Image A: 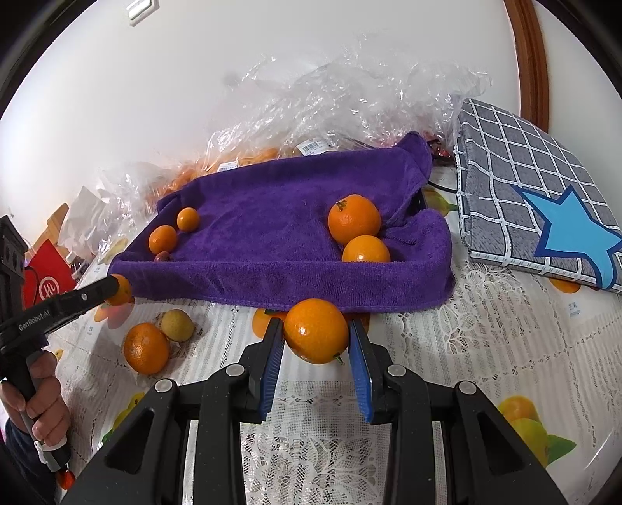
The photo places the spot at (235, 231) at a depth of 25.6cm.
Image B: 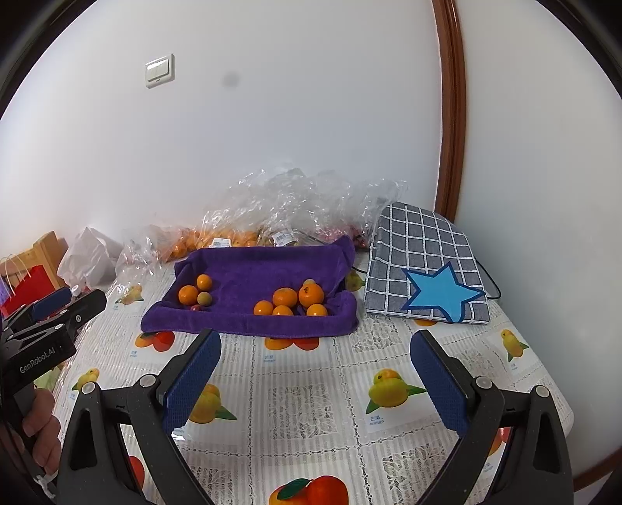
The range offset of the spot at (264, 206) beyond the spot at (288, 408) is 32.8cm.
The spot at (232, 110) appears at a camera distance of 48.8cm.
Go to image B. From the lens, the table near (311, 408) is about 25.6cm away.
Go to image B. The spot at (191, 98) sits 44.8cm from the camera.
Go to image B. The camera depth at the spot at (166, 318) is 34.9cm.
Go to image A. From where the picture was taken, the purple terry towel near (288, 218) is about 24.9cm away.
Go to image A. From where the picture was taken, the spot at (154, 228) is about 26.9cm away.
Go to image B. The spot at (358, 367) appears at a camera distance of 30.4cm.
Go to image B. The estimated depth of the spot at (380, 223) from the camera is 51.2cm.
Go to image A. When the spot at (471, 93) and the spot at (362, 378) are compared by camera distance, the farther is the spot at (471, 93).
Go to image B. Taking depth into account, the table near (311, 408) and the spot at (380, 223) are 39.8cm apart.
